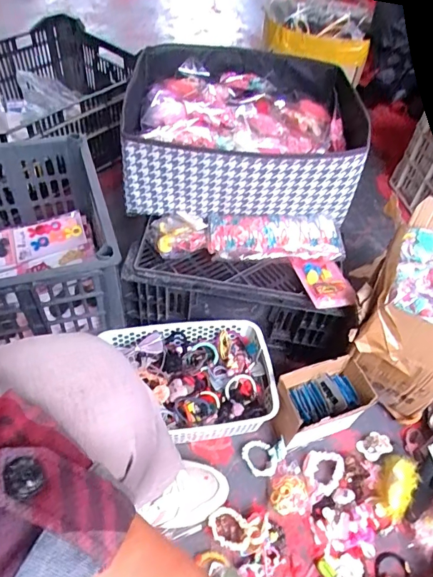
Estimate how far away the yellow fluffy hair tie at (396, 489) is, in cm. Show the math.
Edge pixels: (408, 457), (393, 523)
Physical span ≈ 11.0 cm
Span in the image = sqrt((408 - 393)^2 + (523 - 457)^2) = 68 px
Focal length ≈ 430 px
Depth = focal length * physical span / span in the image = 430 * 11.0 / 68 = 69.6 cm
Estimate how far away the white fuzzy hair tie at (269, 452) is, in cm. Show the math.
Edge pixels: (240, 454), (286, 453)
Physical span ≈ 7.7 cm
Span in the image = sqrt((286 - 240)^2 + (454 - 453)^2) = 46 px
Depth = focal length * physical span / span in the image = 430 * 7.7 / 46 = 72.0 cm
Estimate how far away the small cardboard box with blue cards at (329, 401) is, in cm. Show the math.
Edge pixels: (272, 426), (370, 387)
Physical span ≈ 18.1 cm
Span in the image = sqrt((370 - 272)^2 + (426 - 387)^2) = 105 px
Depth = focal length * physical span / span in the image = 430 * 18.1 / 105 = 74.1 cm
